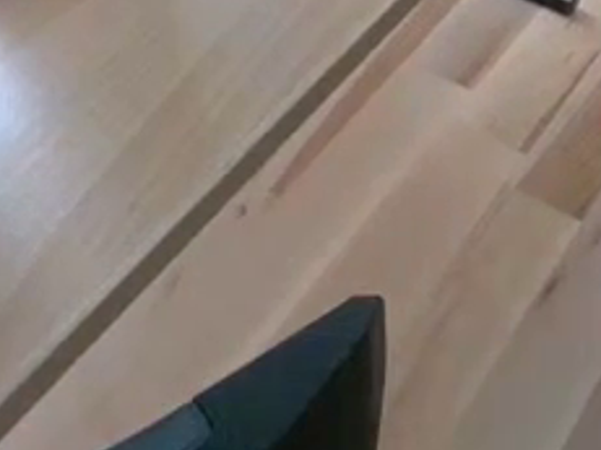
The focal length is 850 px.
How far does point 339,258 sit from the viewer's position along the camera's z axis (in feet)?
1.342

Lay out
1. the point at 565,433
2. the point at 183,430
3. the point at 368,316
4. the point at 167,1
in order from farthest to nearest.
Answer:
the point at 565,433
the point at 167,1
the point at 368,316
the point at 183,430

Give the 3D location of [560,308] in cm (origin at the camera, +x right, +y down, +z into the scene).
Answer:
(12.0, 3.9, 37.9)

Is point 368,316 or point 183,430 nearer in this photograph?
point 183,430

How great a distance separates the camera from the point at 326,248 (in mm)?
414

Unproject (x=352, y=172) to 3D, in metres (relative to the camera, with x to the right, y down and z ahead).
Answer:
(0.028, -0.027, 0.436)

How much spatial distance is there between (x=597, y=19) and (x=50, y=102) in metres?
0.327

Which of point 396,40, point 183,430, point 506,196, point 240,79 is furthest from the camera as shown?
point 396,40

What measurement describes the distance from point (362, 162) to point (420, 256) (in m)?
0.064

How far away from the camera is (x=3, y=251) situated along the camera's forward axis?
253 mm

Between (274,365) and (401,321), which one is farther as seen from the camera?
(401,321)

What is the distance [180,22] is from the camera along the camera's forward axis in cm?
29.6

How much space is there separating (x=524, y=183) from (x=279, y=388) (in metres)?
0.360

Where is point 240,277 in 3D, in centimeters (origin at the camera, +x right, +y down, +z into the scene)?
(-2.6, 2.4, 41.1)

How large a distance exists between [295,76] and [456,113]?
0.627 feet

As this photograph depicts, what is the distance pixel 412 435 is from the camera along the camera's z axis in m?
0.358

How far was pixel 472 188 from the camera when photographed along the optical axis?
422 millimetres

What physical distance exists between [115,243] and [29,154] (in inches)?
1.70

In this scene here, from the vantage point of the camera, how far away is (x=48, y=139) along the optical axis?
0.273 meters

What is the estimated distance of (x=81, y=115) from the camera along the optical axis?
0.278 meters

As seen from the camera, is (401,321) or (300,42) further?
(401,321)

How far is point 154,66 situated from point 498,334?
0.628 ft

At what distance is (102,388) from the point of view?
39.0cm
